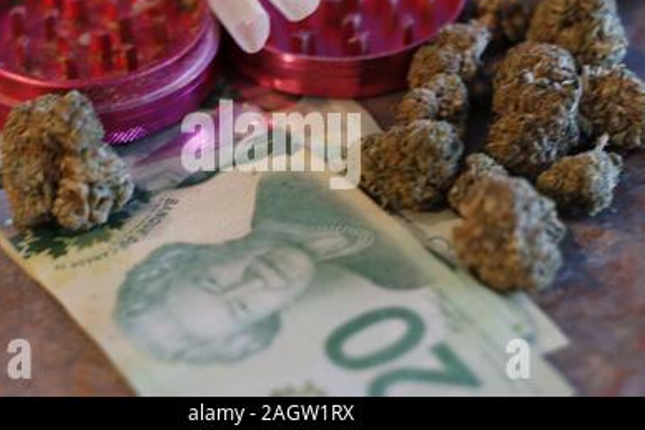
Judging from the image, how far is the pink anodized aluminum grinder @ (92, 40) from the cannabis bud @ (60, 165) (centimetres)? Number only. 5.4
Judging from the image, how far is pixel (414, 112) from pixel (288, 166) (centimetres)? Number only. 2.9
Judging from the image, how far is pixel (582, 35) from pixel (73, 25) (centimetres)? Number only. 11.2
Check whether the distance from the camera to the cannabis bud @ (60, 165) exceeds 70 centimeters. no
Camera-to-pink anodized aluminum grinder @ (92, 40) range (centimetres)? Number only. 35.8
